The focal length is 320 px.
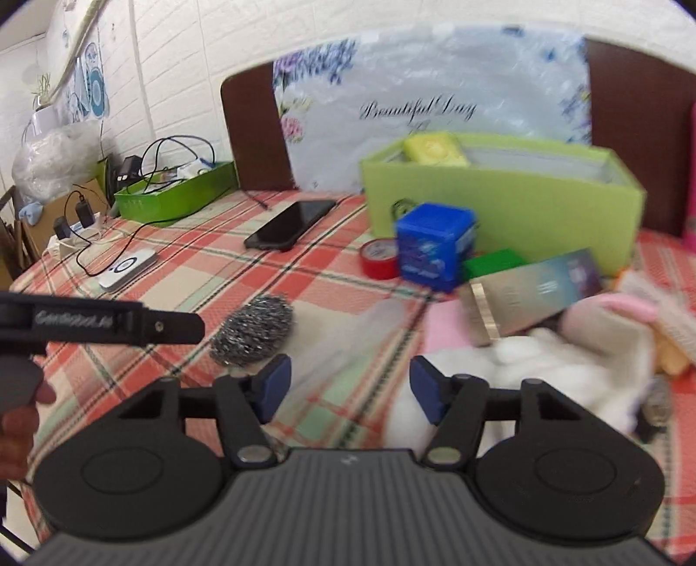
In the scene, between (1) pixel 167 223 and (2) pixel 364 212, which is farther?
(1) pixel 167 223

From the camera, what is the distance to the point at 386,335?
237mm

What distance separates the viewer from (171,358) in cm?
24.8

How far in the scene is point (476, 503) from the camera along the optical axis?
4.2 cm

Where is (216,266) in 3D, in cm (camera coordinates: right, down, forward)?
(-16.2, -1.9, 37.3)

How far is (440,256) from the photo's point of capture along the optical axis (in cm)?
24.9

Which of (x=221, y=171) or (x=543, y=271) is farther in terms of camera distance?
(x=221, y=171)

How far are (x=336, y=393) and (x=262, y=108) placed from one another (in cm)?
53.1

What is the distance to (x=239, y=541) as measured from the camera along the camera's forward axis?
0.110 ft

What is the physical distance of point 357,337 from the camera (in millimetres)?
241

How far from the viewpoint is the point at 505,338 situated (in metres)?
0.167

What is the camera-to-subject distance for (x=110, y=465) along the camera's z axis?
42mm

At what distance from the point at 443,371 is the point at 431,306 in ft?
0.236

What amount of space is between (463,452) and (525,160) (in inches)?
16.04

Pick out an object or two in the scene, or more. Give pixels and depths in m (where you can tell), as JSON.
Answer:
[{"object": "scourer", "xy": [252, 327], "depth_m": 0.219}, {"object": "clear plastic strip", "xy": [348, 340]}]

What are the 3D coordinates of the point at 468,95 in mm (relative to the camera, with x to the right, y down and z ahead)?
(156, -243, 352)

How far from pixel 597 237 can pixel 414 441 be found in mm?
239
